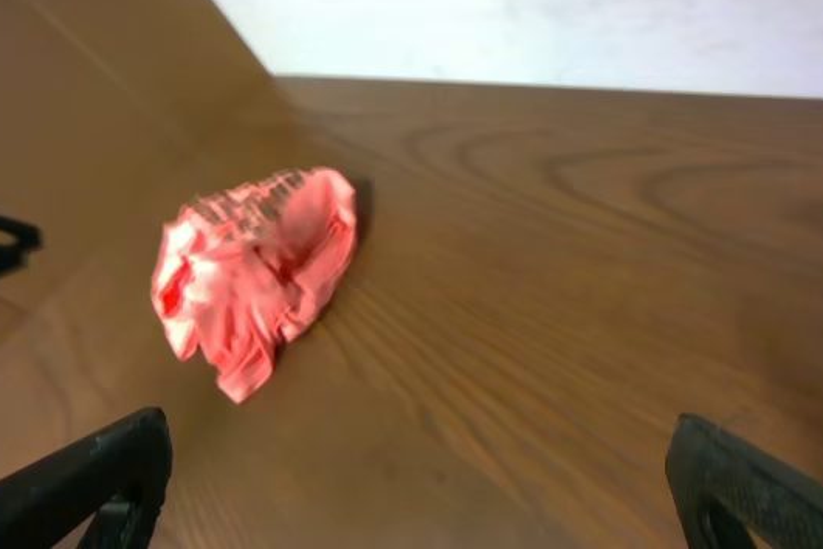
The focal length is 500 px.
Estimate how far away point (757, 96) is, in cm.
38.2
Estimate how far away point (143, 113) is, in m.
0.864
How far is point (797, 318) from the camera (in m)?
0.278
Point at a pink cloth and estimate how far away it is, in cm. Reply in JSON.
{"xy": [258, 245], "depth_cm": 50.5}
